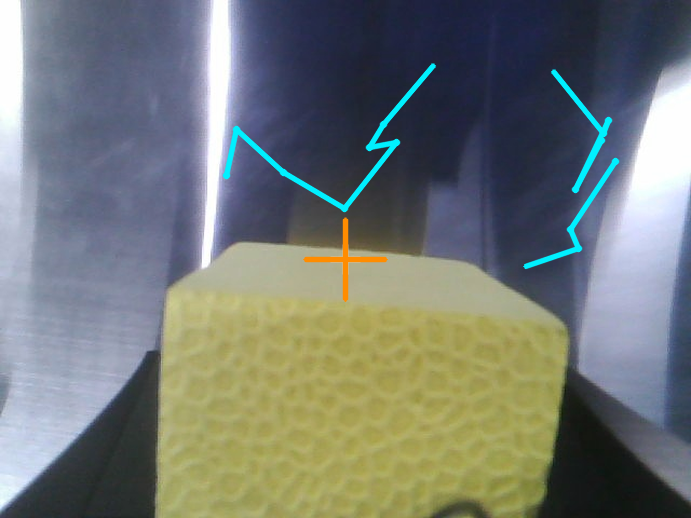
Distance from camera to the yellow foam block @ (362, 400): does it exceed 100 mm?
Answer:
no
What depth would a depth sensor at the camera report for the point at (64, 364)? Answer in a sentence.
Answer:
From the viewpoint of this photo, the point at (64, 364) is 189 mm away.
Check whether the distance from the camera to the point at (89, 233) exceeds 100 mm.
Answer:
yes
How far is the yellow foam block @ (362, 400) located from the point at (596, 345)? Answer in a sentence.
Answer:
Measured point to point, the yellow foam block @ (362, 400) and the point at (596, 345) are 135 mm apart.
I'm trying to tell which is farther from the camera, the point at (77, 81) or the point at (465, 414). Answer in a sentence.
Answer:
Given the point at (77, 81) and the point at (465, 414), the farther one from the lens is the point at (77, 81).
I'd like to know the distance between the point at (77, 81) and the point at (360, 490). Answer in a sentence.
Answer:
A string stretched from the point at (77, 81) to the point at (360, 490) would measure 170 mm.
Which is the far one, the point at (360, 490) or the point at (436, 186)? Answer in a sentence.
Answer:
Out of the point at (360, 490) and the point at (436, 186), the one further from the camera is the point at (436, 186).
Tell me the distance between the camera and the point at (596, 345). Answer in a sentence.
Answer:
The estimated depth of the point at (596, 345) from the camera is 181 mm.
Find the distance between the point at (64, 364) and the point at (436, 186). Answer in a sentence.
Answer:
The 3D distance between the point at (64, 364) and the point at (436, 186) comes to 144 mm.
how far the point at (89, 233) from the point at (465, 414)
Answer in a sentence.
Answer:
The distance from the point at (89, 233) to the point at (465, 414) is 156 mm.
